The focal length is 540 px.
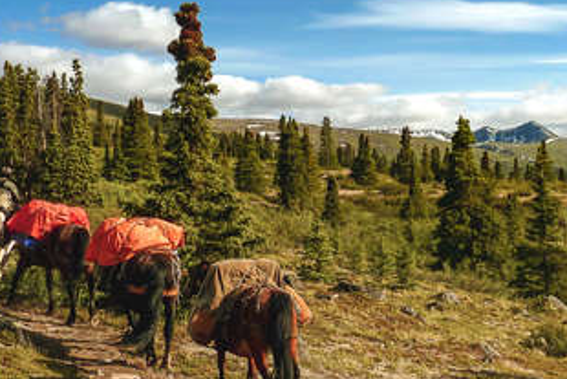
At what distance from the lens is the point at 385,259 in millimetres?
27875

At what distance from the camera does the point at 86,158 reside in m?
36.4

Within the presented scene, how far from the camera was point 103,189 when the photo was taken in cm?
4248

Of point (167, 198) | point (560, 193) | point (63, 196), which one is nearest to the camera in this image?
point (167, 198)

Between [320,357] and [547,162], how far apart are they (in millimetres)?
37443

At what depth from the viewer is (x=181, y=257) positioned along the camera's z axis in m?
15.5

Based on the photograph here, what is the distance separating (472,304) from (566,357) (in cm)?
642

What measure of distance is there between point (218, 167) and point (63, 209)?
4.26m

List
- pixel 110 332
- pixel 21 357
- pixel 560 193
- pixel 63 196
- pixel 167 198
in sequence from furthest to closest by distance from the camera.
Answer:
pixel 560 193
pixel 63 196
pixel 167 198
pixel 110 332
pixel 21 357

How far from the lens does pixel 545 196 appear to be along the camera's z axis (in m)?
29.1

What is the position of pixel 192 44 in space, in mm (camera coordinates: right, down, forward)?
(-2840, -4720, 17723)

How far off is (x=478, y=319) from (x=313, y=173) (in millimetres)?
53647

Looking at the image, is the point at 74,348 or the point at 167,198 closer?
the point at 74,348

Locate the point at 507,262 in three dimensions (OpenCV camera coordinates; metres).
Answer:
(15.84, 5.21, 36.37)

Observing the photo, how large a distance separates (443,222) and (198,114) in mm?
24300

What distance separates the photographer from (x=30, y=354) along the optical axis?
1068cm

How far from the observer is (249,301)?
8888 mm

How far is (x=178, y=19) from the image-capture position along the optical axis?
1818 centimetres

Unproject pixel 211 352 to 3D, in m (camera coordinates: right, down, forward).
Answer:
(-1.51, 3.62, 12.99)

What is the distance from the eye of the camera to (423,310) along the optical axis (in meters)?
22.1

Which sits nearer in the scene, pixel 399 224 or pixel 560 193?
pixel 399 224

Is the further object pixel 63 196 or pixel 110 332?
pixel 63 196

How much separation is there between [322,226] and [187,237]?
11329mm
